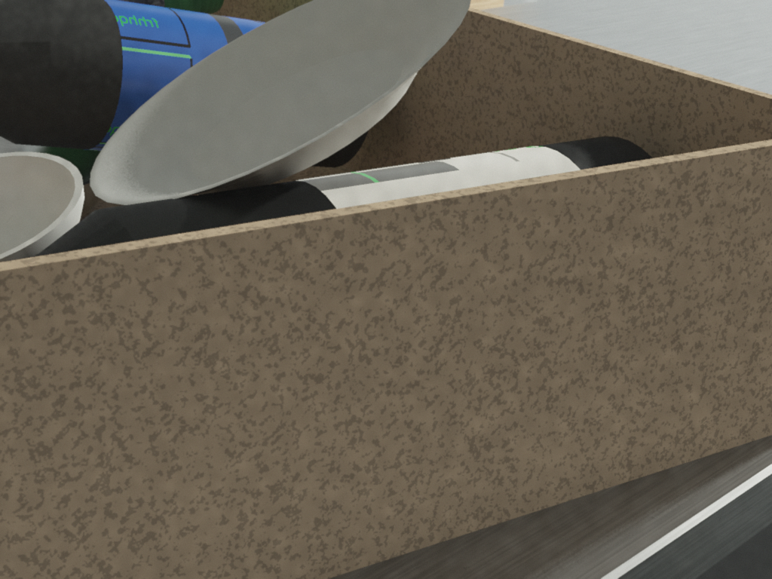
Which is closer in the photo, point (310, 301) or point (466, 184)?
point (310, 301)

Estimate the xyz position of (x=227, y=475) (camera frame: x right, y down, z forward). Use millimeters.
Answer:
(-46, 53, 377)

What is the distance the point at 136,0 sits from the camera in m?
0.740

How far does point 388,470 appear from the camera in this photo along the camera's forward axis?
0.410 metres

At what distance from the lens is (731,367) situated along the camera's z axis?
486 mm

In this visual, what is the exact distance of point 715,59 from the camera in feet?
3.888

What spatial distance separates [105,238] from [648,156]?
23.9cm

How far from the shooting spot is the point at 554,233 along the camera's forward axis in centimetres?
41.4

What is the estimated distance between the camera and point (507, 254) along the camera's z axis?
40.6 cm

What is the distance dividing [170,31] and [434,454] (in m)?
0.320

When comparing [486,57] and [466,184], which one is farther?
[486,57]

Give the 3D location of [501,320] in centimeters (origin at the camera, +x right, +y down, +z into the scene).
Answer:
(3.7, 1.0, 41.4)

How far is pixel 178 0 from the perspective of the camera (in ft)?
2.483

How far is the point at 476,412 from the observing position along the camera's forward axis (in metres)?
0.422

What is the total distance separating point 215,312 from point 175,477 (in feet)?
0.162

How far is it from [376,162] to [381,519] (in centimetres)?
39.9

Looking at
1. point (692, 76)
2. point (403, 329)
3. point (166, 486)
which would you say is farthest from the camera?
point (692, 76)
